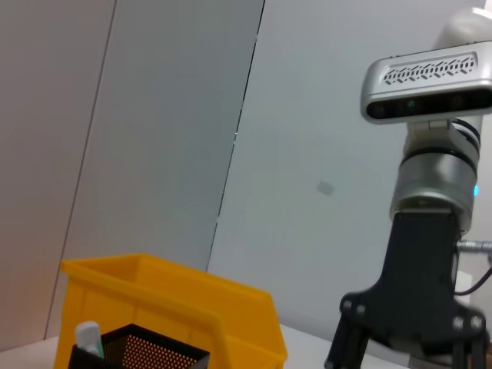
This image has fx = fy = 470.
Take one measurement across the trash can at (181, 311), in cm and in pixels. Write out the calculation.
Actual span ≈ 22.6 cm
Edge pixels: (62, 311), (275, 311)
Span in pixels = 275 - 62 = 213 px
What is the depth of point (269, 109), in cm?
91.2
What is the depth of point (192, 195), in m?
0.827
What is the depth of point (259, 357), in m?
0.519
